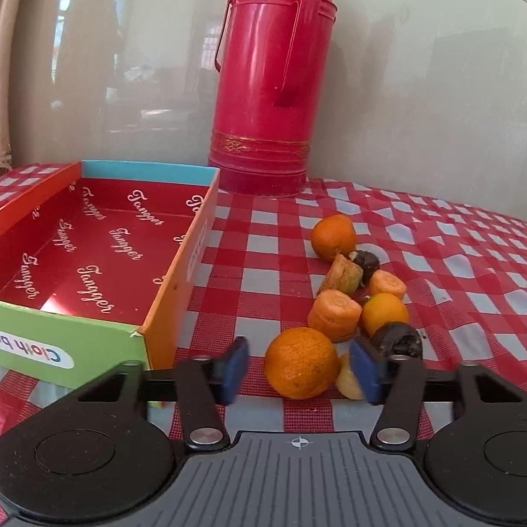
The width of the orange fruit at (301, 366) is 38 millimeters.
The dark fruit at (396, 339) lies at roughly 174 millimeters from the camera.
